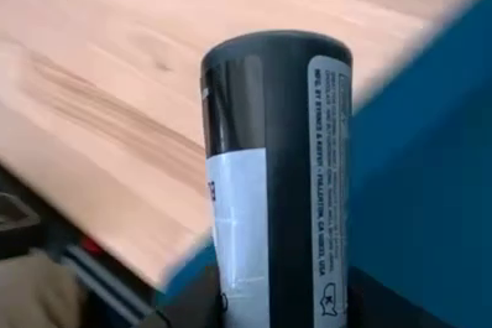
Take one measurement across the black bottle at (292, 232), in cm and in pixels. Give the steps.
Physical size ~ 2.7 cm
Edges: (213, 232), (345, 232)
Size in pixels = 345 - 213 = 132 px
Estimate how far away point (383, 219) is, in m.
0.181
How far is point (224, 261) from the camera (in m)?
0.081
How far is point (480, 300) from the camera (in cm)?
16.6
